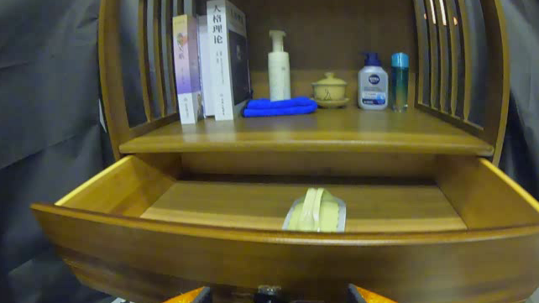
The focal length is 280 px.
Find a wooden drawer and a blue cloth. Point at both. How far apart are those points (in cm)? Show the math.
Wooden drawer: pixel (450, 243), depth ≈ 12.6 cm
Blue cloth: pixel (264, 107), depth ≈ 47.8 cm
Offset in the image plane ≈ 23.2 cm
Depth offset = 47.8 - 12.6 = 35.2 cm
Distance = sqrt(offset in the image plane^2 + depth offset^2) = sqrt(23.2^2 + 35.2^2) = 42.2 cm
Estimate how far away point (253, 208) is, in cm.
38.9
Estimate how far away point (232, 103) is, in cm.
46.5
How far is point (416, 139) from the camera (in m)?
0.303
